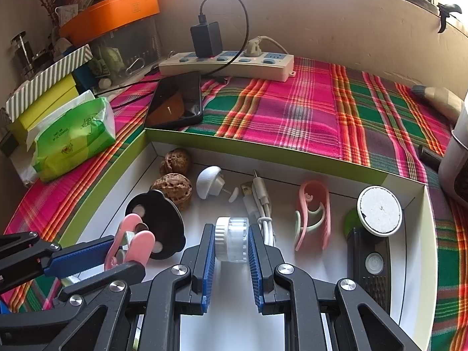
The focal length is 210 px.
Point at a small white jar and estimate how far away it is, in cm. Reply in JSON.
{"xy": [233, 239], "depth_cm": 10.4}
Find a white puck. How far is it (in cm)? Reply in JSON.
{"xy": [379, 210], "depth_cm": 9.6}
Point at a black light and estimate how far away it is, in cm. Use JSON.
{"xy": [369, 262], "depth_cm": 8.7}
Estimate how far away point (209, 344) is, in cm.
9.0
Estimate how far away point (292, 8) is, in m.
0.294
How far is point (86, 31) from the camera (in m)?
0.272
